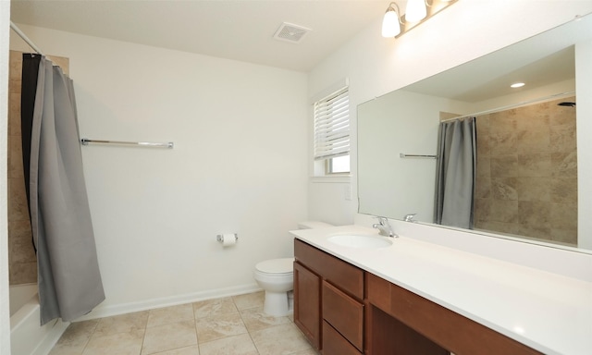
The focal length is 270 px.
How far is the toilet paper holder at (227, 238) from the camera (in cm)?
256.9
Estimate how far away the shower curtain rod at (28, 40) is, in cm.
164.3
